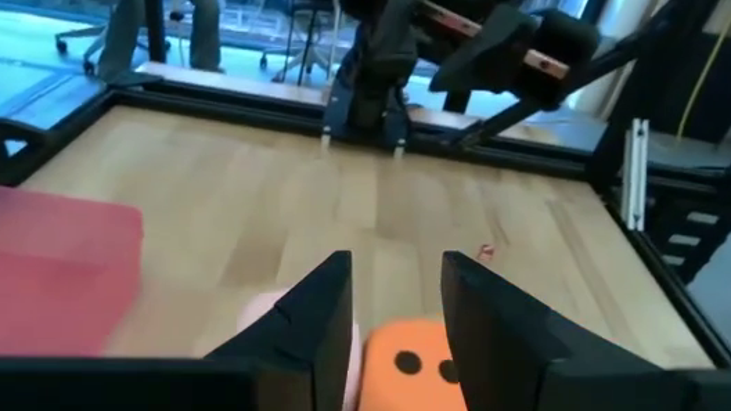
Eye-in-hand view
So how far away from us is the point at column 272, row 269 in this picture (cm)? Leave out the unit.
44.8
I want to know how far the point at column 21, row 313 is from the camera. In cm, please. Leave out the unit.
35.9
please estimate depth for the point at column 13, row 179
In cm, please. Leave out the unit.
46.1
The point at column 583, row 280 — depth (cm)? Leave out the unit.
50.8
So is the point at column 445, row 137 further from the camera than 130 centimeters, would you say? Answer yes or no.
No.
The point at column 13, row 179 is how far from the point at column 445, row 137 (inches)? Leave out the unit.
21.0
